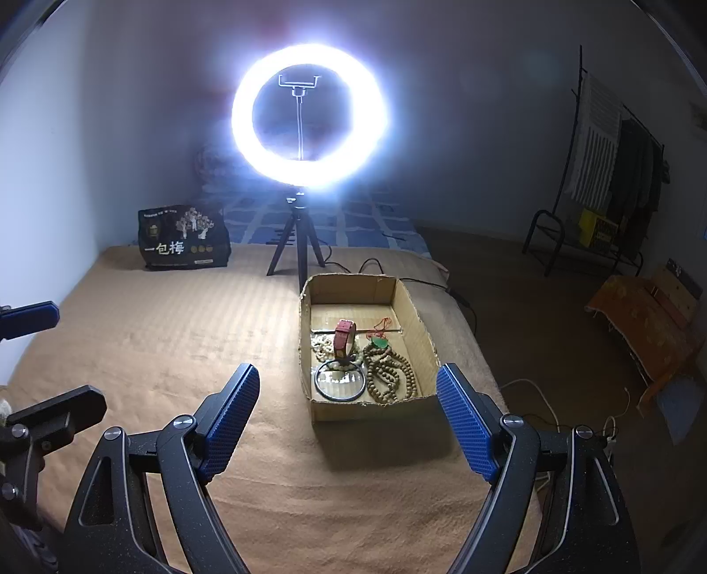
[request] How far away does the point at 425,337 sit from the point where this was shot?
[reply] Around 15.0 inches.
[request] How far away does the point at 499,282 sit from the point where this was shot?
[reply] Around 52.7 inches.
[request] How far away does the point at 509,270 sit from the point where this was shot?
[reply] Around 57.7 inches.
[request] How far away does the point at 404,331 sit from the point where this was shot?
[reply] Around 17.6 inches.
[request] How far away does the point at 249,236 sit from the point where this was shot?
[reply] Around 30.0 inches.
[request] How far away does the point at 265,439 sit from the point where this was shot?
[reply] Around 11.4 inches.
